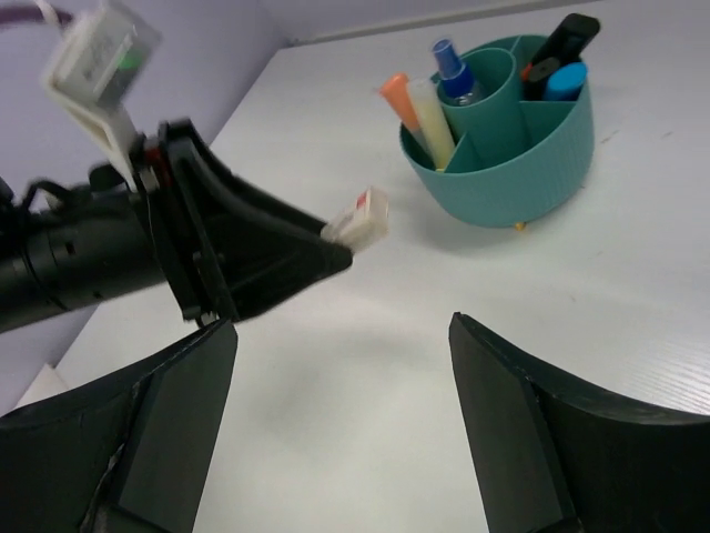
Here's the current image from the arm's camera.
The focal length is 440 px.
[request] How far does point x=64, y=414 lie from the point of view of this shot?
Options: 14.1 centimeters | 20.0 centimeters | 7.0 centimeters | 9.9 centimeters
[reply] 7.0 centimeters
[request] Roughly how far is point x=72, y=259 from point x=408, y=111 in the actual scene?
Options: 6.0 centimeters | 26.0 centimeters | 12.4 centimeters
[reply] 26.0 centimeters
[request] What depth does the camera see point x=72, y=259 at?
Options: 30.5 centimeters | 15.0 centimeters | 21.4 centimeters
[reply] 21.4 centimeters
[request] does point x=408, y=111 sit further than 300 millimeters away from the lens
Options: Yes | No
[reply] Yes
